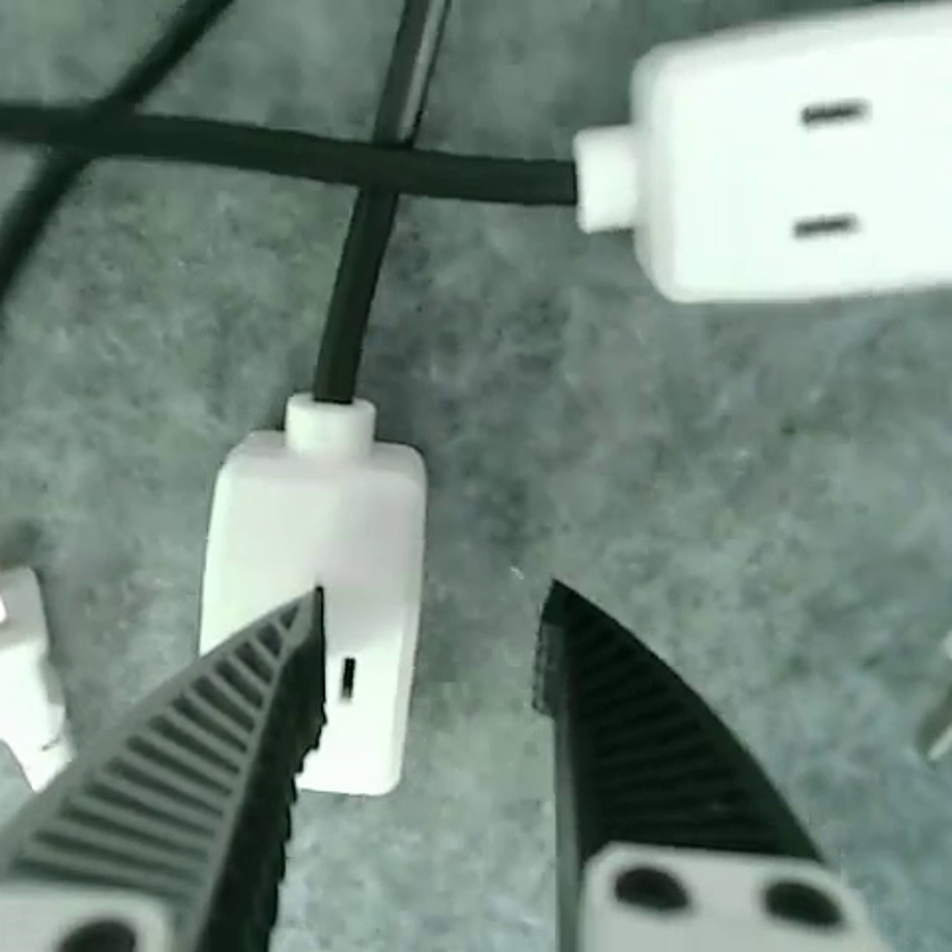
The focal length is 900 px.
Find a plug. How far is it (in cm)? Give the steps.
Pixel: (316, 500)
Edge pixels: (203, 582), (420, 603)
Apparent size = √((420 - 203)² + (603 - 582)²) = 218 px
Actual size ≈ 3.1 cm
Distance = focal length × actual size / apparent size = 900 × 3.1 / 218 = 12.8 cm
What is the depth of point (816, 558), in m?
0.13
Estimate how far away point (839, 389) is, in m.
0.12
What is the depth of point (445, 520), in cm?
13.0
